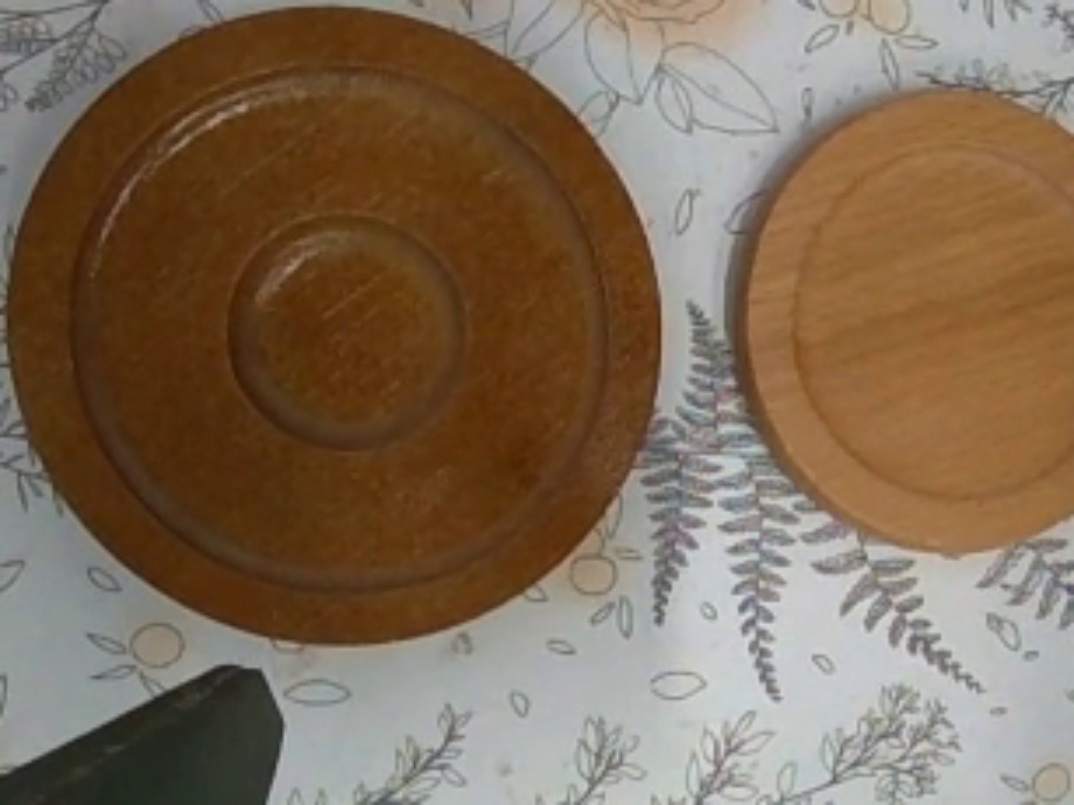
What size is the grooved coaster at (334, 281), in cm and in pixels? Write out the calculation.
Actual size ~ 10.7 cm
Edge pixels: (12, 327), (659, 327)
Size in the image = 659 - 12 = 647 px
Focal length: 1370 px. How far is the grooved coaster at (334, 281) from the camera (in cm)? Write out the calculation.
Distance = focal length * actual size / size in the image = 1370 * 10.7 / 647 = 22.7 cm
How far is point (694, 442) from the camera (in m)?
0.260
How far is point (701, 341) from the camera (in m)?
0.260
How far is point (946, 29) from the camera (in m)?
0.270
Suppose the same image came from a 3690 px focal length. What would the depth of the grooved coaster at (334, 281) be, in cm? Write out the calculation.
Distance = focal length * actual size / size in the image = 3690 * 10.7 / 647 = 61.0 cm
